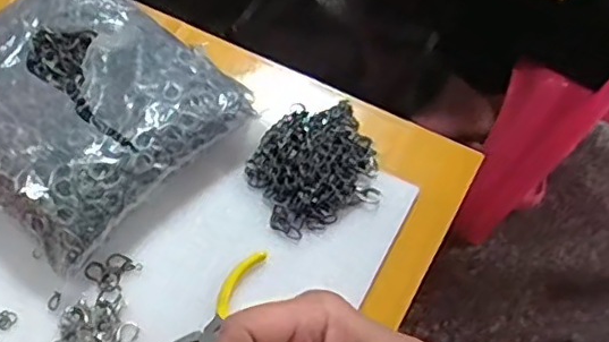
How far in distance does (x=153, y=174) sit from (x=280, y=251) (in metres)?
0.118

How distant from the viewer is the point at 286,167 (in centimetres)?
53.2

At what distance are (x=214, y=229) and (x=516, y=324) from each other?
67.7cm

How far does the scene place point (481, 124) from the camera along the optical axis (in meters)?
1.126

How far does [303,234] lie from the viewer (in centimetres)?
51.9

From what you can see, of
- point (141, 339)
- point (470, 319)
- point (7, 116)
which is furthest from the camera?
point (470, 319)

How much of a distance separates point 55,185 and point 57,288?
81 millimetres

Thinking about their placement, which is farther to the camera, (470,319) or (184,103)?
(470,319)

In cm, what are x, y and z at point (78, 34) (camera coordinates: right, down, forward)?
(-20.4, -12.4, 56.2)

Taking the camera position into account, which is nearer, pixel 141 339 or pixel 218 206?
pixel 141 339

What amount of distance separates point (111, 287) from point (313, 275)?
0.520ft

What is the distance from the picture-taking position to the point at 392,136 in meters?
0.611

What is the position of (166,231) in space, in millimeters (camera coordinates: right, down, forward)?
(-112, 49, 504)

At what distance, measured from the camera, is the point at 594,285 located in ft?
3.572

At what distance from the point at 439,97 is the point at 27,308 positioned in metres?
0.835

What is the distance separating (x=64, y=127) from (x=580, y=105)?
67.0cm

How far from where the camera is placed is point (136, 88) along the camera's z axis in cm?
50.9

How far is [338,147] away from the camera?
0.547 m

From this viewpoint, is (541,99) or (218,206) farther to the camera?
(541,99)

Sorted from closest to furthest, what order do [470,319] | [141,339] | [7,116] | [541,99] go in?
[141,339] → [7,116] → [541,99] → [470,319]

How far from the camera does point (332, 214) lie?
0.530m

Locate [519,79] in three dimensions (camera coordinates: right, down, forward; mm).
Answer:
(279, -117, 937)

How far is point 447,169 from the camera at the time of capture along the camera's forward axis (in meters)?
0.603
